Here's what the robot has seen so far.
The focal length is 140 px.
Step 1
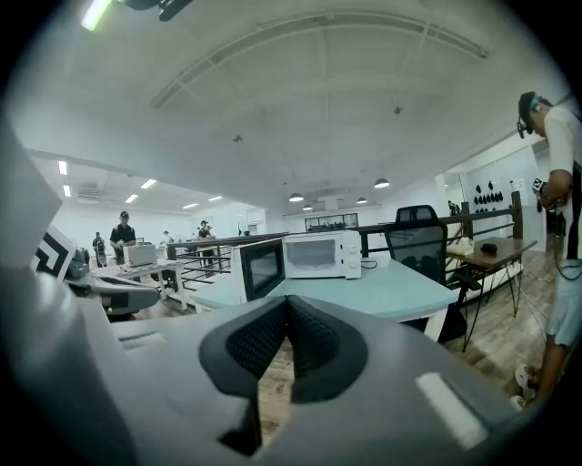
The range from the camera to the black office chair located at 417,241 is 0.97 meters.
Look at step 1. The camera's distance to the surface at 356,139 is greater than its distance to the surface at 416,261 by 1.95 meters.
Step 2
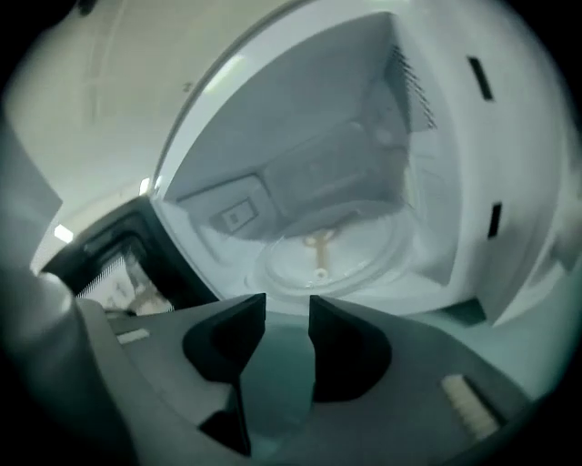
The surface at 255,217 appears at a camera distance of 0.36 meters.
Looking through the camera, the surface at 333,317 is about 0.07 meters away.
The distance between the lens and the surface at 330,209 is 0.33 meters.
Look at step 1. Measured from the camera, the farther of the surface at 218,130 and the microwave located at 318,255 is the surface at 218,130.
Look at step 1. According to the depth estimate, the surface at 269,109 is 2.21 meters from the camera.
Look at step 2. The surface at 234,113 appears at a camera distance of 0.09 meters.
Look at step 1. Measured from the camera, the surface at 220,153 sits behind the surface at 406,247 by 1.68 meters.
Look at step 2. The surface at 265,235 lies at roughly 0.35 meters from the camera.
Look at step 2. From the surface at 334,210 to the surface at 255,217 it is 0.20 meters.
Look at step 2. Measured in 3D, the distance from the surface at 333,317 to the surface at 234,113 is 0.16 meters.
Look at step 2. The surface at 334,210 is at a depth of 0.31 meters.
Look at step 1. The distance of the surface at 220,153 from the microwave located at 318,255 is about 3.20 meters.
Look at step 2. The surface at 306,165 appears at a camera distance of 0.34 meters.
